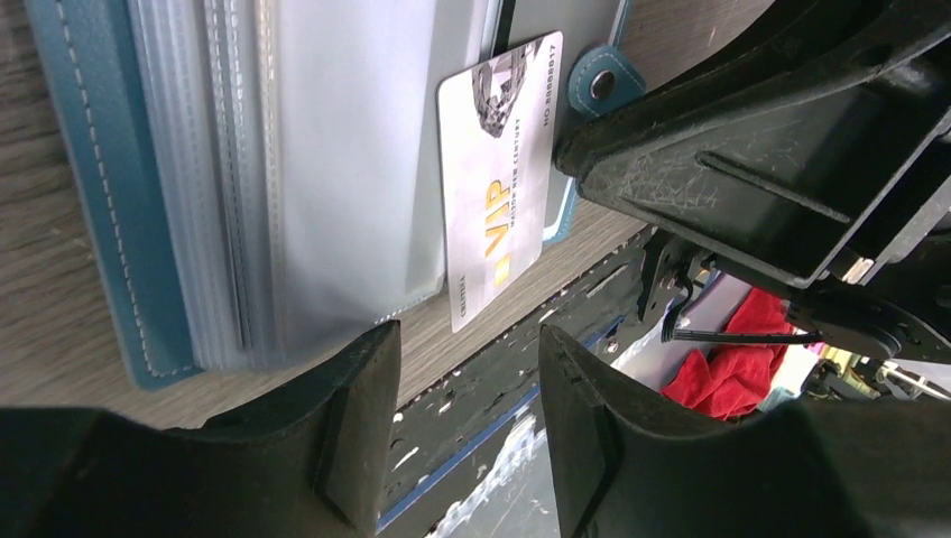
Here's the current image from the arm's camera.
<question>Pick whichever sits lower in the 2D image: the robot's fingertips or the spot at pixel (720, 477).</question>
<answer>the spot at pixel (720, 477)</answer>
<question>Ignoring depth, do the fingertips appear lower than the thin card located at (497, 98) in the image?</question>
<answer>yes</answer>
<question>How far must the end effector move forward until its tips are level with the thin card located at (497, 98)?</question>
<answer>3.6 cm</answer>
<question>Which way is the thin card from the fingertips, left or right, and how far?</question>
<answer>0.8 cm to the right</answer>
